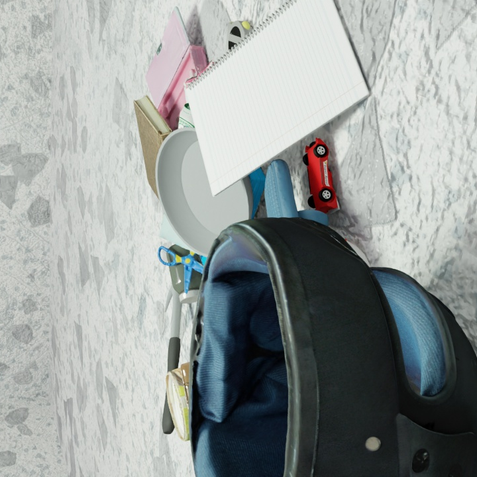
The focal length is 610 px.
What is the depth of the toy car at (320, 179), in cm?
74.0
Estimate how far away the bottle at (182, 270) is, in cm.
115.0
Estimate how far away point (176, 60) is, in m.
1.143
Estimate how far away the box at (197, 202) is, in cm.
99.4
